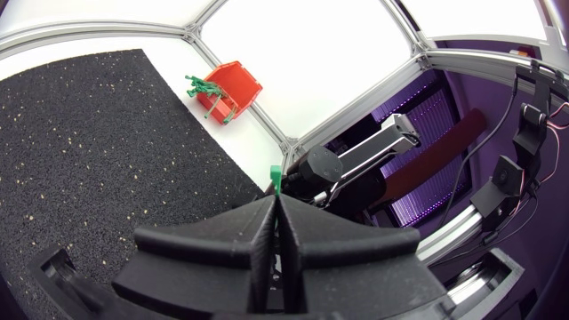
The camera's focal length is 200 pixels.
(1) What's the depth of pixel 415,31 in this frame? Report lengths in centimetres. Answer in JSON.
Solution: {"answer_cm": 58.4}
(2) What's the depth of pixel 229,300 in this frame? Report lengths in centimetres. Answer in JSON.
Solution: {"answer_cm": 2.7}
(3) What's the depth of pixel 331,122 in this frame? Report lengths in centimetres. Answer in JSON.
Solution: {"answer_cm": 79.9}
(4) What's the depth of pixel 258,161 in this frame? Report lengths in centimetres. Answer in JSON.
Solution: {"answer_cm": 64.9}
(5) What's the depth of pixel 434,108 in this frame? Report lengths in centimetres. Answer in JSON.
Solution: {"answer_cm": 217.3}
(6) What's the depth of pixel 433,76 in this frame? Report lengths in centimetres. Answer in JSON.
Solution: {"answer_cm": 202.4}
